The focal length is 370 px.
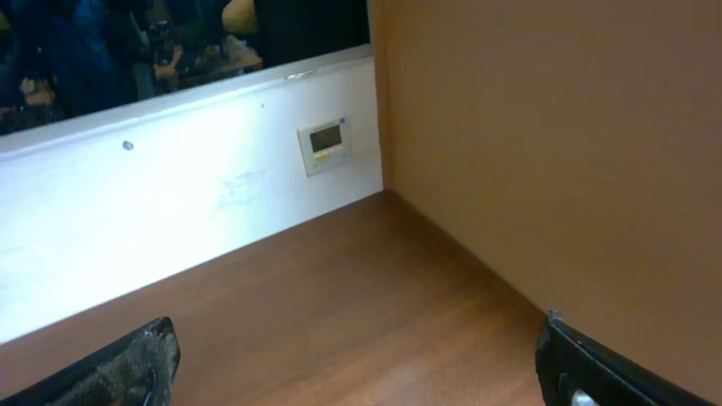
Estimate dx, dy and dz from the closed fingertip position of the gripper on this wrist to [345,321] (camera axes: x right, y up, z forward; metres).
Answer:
(-0.023, -0.198, 0.620)

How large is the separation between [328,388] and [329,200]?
1.673ft

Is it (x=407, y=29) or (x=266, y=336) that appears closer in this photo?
(x=266, y=336)

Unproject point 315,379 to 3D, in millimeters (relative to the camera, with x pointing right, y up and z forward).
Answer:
(-72, -303, 625)

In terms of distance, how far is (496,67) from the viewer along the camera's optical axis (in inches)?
23.02

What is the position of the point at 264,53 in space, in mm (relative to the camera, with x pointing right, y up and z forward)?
(-207, 333, 815)

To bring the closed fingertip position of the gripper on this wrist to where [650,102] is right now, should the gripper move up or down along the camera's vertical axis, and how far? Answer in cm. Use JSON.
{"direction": "up", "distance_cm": 14.8}

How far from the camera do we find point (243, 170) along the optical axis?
33.33 inches

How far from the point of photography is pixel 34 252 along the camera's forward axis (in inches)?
28.24

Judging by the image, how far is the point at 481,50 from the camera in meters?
0.601

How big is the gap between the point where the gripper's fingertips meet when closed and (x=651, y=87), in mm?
476

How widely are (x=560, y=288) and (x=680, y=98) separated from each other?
1.167ft

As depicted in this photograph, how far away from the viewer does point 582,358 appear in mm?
75

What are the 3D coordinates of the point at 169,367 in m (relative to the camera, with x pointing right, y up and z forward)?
(-0.047, -0.041, 0.092)

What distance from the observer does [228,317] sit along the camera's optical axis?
2.484 feet

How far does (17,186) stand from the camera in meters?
0.656

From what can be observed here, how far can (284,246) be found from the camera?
0.922m

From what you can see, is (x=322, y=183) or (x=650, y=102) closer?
(x=650, y=102)

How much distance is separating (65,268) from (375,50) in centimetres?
82.7

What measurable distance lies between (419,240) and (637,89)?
54.9cm

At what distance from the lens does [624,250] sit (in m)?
0.498

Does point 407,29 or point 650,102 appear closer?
point 650,102

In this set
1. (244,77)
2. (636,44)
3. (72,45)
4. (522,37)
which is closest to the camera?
(636,44)

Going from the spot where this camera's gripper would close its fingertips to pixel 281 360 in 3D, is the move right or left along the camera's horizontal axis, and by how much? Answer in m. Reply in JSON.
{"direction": "left", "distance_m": 0.138}

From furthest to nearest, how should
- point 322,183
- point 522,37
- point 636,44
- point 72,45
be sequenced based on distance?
point 322,183 → point 72,45 → point 522,37 → point 636,44

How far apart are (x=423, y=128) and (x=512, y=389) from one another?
539 millimetres

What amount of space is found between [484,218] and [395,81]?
14.97 inches
